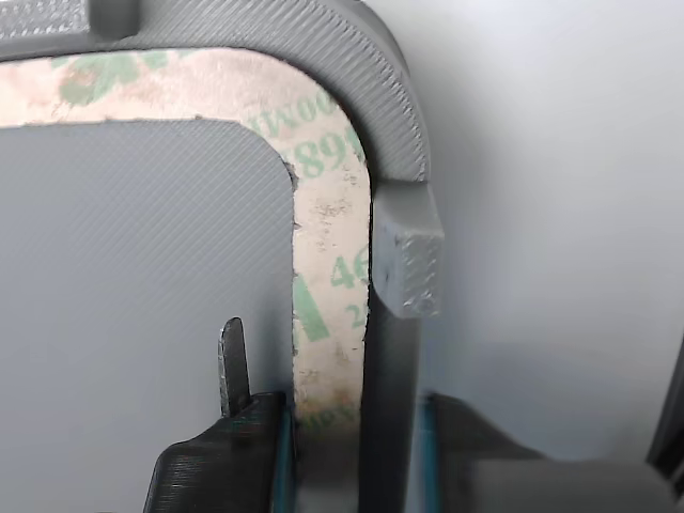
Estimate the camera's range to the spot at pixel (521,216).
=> 16.4 centimetres
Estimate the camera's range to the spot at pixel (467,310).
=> 17.5 centimetres
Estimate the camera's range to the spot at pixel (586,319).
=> 17.6 centimetres
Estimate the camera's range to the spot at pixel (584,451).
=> 19.5 centimetres
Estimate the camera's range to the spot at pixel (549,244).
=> 16.7 centimetres
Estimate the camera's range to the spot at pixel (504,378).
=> 18.4 centimetres
